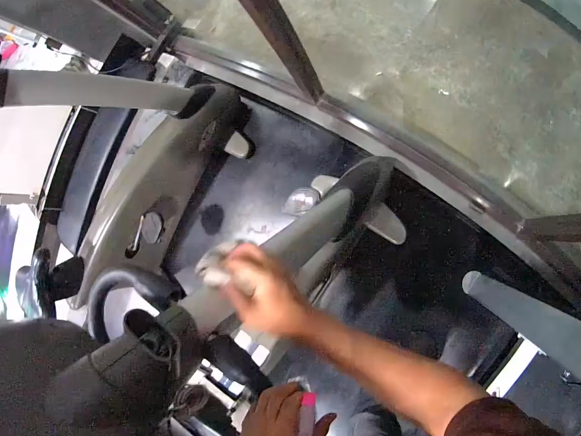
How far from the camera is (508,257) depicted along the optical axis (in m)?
1.054

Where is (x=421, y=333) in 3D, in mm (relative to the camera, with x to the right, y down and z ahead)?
(573, 493, 1208)

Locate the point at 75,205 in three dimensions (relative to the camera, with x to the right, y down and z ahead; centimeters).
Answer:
(-120.5, -10.3, 144.9)

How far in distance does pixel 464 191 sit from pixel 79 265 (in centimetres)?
156.3

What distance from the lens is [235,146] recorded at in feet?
4.703

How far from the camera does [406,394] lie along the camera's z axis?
0.293 meters

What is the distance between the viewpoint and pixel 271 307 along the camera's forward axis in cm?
36.1

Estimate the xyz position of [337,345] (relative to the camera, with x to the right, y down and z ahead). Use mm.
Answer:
(55, 149, 343)

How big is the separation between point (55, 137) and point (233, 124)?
3.329ft

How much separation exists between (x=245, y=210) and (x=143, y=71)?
991mm

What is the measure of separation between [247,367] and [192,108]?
3.807 feet

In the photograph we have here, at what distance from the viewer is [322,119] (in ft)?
4.029

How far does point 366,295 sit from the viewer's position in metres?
1.272

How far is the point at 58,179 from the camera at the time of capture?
1447 millimetres

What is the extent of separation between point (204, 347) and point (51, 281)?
961mm

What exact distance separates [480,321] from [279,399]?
1.200 metres

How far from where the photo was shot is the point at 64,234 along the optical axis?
1465 millimetres

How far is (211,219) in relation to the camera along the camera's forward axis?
1466 mm
